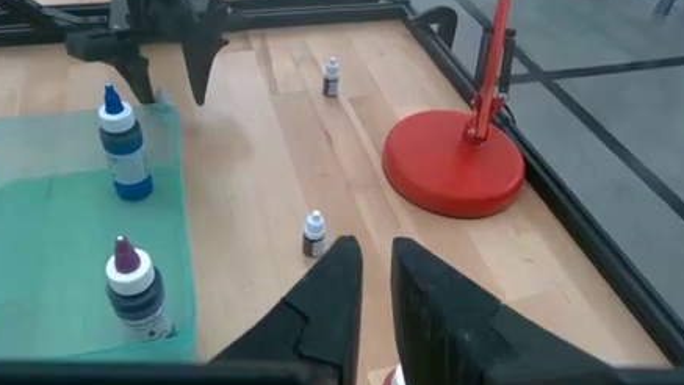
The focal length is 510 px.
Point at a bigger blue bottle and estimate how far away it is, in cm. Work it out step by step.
Position in the image: (119, 124)
Edges: (104, 146), (142, 137)
Span in pixels = √((142 - 104)² + (146 - 137)²) = 39 px
Physical span ≈ 3.2 cm
Depth = focal length · physical span / span in pixels = 510 · 3.2 / 39 = 41.8 cm
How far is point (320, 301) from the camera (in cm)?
7.6
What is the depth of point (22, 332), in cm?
37.7
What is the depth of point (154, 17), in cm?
47.3
